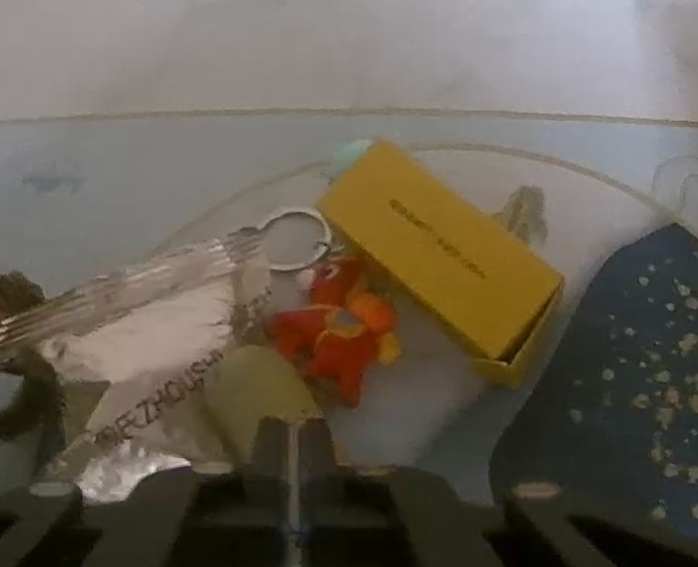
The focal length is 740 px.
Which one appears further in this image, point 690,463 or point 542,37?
point 542,37

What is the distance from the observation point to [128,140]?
0.318m

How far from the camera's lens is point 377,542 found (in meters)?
0.098

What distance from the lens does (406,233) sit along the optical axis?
21.0 centimetres

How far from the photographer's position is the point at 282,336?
0.230 m

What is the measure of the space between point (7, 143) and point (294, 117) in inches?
5.71

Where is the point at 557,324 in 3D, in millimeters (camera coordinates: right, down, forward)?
(67, 13, 232)

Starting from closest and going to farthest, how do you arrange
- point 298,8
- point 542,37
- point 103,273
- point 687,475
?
point 687,475 < point 103,273 < point 542,37 < point 298,8

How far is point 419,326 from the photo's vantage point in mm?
236

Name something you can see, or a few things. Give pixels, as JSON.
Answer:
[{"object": "tube", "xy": [256, 394]}]

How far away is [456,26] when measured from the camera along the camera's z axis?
0.336 metres

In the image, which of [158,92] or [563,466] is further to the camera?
[158,92]

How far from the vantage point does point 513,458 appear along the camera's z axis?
20.7cm

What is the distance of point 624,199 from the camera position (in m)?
0.260

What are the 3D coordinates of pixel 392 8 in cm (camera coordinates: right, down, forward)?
(2.3, -13.6, 35.1)

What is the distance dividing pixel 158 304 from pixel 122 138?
0.151 m

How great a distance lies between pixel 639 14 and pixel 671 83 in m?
0.053

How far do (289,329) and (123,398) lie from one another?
0.065 metres
